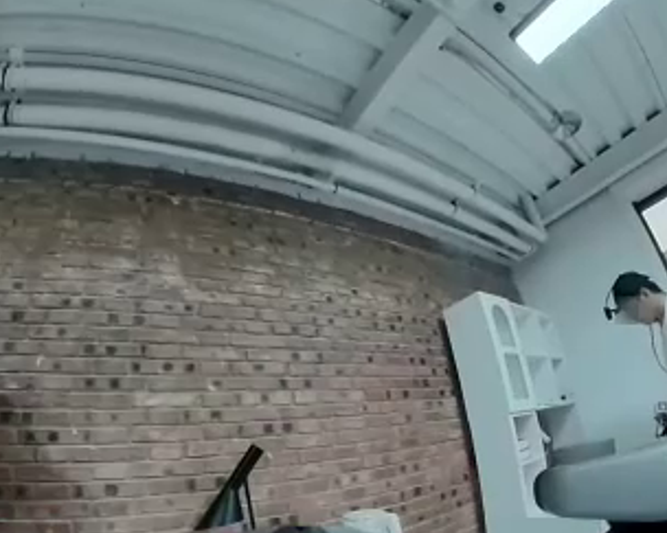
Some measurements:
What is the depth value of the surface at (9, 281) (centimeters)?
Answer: about 87.0 centimeters
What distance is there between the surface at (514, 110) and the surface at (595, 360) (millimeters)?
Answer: about 1706 millimeters
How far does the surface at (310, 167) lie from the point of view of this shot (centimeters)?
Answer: about 164.9 centimeters
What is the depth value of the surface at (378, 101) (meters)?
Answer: about 1.585 meters
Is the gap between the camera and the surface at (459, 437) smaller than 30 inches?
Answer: no
